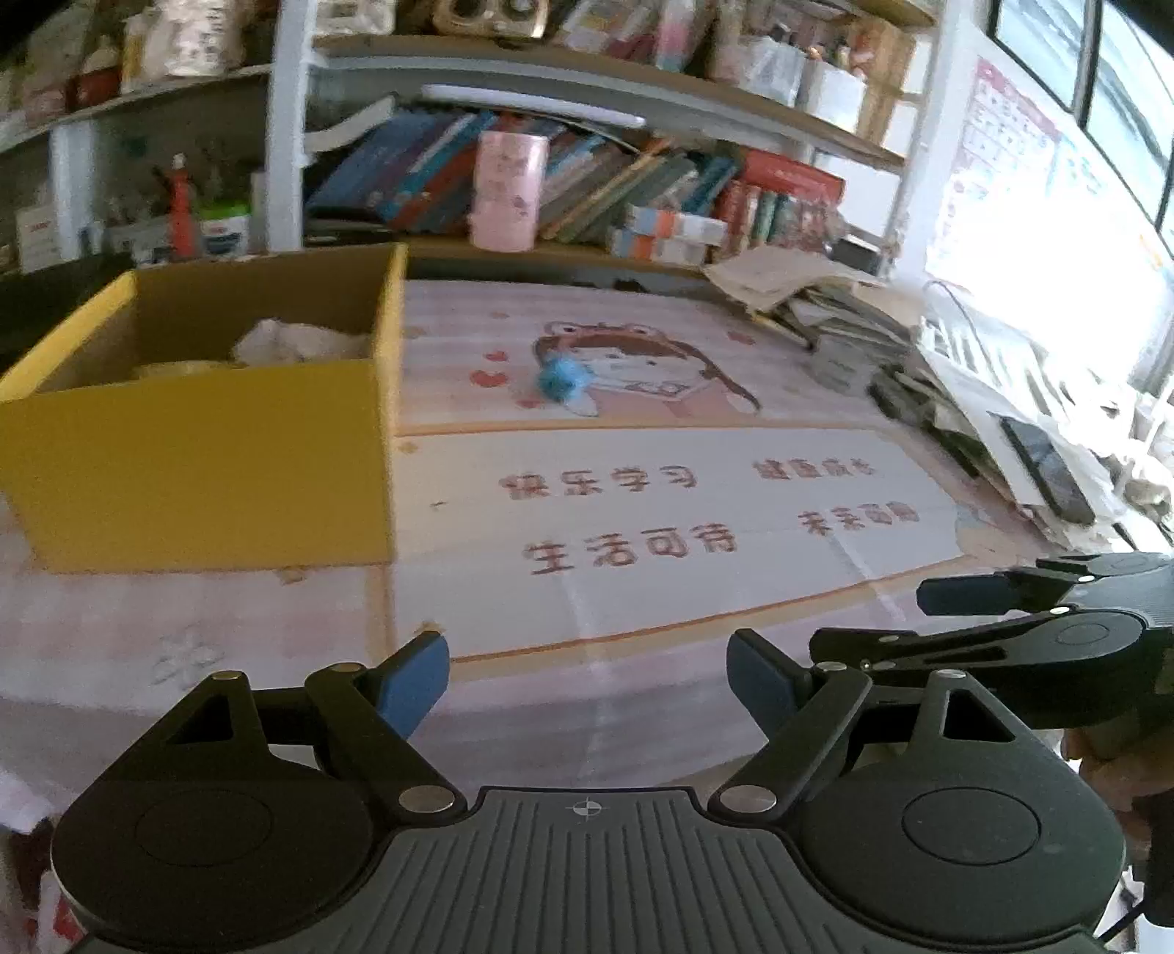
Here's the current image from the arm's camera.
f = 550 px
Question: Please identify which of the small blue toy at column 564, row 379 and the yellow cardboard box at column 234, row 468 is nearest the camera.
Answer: yellow cardboard box

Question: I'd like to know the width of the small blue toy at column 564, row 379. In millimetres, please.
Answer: 39

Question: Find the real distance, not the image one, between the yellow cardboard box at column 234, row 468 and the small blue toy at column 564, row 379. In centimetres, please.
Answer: 27.5

